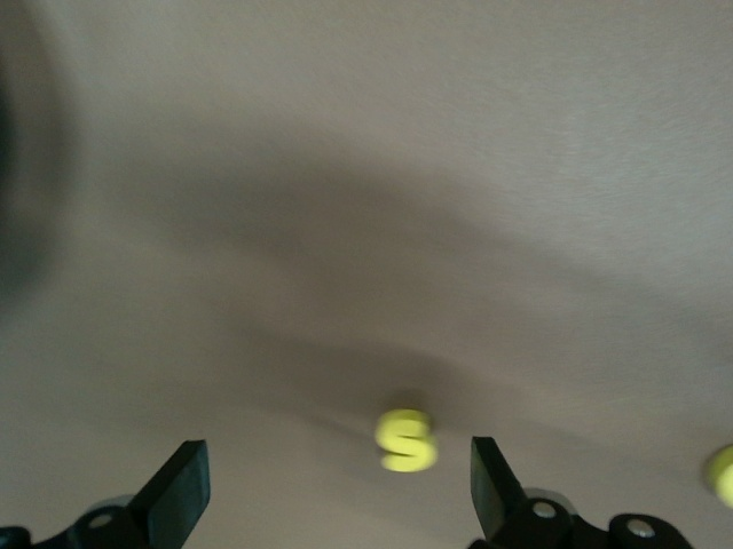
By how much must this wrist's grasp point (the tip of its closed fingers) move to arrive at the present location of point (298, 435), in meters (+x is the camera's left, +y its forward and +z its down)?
(0.021, 0.029, 0.006)

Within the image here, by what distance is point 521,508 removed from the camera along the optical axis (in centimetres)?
10.6

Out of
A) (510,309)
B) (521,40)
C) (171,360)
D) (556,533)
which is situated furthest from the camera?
(171,360)

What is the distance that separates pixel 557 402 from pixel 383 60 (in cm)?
14.5

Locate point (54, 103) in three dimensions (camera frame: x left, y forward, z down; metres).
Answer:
(0.121, 0.169, -0.068)

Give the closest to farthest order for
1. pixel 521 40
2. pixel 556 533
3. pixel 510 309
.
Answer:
pixel 556 533, pixel 521 40, pixel 510 309

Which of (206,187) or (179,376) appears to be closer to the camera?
(206,187)

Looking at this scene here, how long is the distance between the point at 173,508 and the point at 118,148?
0.432 ft

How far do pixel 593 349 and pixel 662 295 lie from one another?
3.1 cm

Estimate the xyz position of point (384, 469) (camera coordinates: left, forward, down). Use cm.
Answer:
(-0.6, 19.3, 8.3)

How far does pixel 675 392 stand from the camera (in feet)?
0.557

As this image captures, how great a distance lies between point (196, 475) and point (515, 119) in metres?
0.158

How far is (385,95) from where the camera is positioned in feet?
0.510

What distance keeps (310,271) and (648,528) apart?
0.128 meters

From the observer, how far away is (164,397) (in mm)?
197

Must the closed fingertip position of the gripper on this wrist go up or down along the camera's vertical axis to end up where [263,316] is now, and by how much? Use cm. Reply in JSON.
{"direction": "up", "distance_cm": 4.7}

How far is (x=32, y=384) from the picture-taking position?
0.203 meters

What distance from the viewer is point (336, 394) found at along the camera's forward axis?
187 mm

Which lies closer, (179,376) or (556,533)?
(556,533)

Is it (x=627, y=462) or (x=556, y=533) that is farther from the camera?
(x=627, y=462)

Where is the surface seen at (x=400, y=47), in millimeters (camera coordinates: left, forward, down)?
(-10, 151, -80)

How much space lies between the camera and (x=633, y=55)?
0.471 ft

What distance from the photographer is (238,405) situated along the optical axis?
0.634 feet

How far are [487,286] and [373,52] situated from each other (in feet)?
0.306

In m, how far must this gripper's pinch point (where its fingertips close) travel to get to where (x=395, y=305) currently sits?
0.057

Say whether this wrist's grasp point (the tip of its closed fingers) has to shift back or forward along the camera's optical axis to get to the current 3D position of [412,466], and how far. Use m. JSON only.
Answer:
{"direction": "forward", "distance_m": 0.019}

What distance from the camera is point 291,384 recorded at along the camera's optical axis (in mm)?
188
